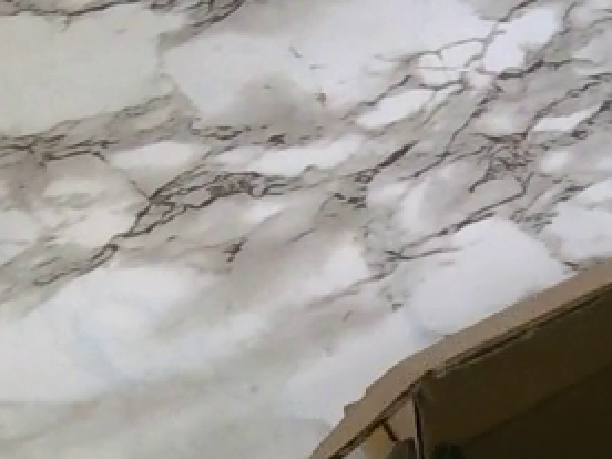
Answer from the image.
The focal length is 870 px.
(1) How far away from the viewer does the spot at pixel (129,287) sit?
Solution: 23 centimeters
(2) please estimate depth for the spot at pixel (338,324)
Solution: 22 centimeters
(3) How far does the camera sit from the spot at pixel (174,29)?
Solution: 27 centimeters
(4) Measure how far the spot at pixel (129,287) and the spot at pixel (14,249) are from each other.
Solution: 3 centimeters
(5) Determine whether the spot at pixel (338,158) is positioned at a distance of less than 60 centimeters from the camera.
Solution: yes
(6) Distance of the spot at pixel (156,200) from the lens?
Solution: 24 centimeters
(7) Depth estimate for the spot at pixel (14,249), please.
Solution: 23 centimeters
